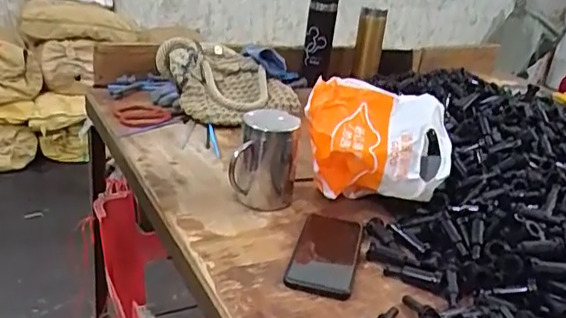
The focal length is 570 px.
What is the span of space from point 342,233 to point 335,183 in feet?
0.229

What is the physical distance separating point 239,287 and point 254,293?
0.060ft

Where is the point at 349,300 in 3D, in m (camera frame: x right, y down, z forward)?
(0.070, 0.150, 0.607)

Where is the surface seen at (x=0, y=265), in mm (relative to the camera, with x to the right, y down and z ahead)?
(-827, 312, 1678)

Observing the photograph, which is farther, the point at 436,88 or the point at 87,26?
the point at 87,26

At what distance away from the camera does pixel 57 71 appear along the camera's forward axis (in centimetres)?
218.6

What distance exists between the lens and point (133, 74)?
3.781ft

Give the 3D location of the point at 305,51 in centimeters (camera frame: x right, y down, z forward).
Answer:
(4.9, -23.3, 124.1)

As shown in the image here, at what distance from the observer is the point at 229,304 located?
58.3 cm

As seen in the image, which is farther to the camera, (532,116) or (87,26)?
(87,26)

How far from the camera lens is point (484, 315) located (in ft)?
1.904

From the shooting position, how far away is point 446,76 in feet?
4.012

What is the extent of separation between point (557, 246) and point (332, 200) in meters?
0.284

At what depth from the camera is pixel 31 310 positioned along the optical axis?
156.0cm

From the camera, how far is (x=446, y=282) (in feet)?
2.083

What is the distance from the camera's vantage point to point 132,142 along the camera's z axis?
901 mm

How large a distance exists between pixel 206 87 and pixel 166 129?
4.80 inches

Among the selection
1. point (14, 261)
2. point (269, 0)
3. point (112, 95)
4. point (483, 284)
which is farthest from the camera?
point (269, 0)

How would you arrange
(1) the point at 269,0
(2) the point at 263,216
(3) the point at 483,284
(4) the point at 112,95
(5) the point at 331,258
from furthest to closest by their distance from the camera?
(1) the point at 269,0 → (4) the point at 112,95 → (5) the point at 331,258 → (2) the point at 263,216 → (3) the point at 483,284

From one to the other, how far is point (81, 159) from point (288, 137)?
5.832 ft

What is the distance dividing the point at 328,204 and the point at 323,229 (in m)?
0.035

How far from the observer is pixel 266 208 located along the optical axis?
2.516 feet
